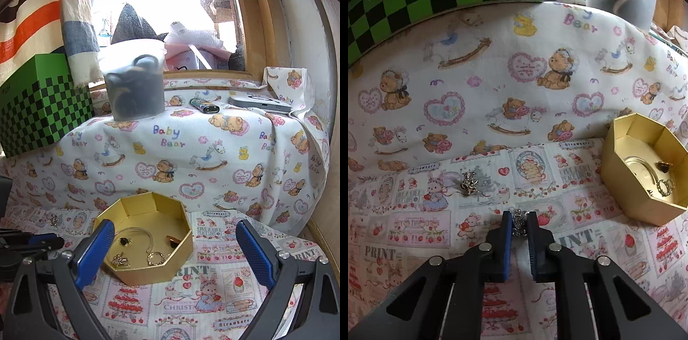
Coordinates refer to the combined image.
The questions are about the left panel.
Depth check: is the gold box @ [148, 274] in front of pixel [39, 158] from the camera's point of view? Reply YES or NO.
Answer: YES
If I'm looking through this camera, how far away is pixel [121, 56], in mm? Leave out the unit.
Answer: 150
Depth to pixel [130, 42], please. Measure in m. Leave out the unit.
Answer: 0.141
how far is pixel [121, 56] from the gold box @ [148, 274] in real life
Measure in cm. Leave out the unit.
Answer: 24.0
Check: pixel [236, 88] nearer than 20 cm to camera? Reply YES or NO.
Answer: NO
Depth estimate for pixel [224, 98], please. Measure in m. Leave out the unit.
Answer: 0.249
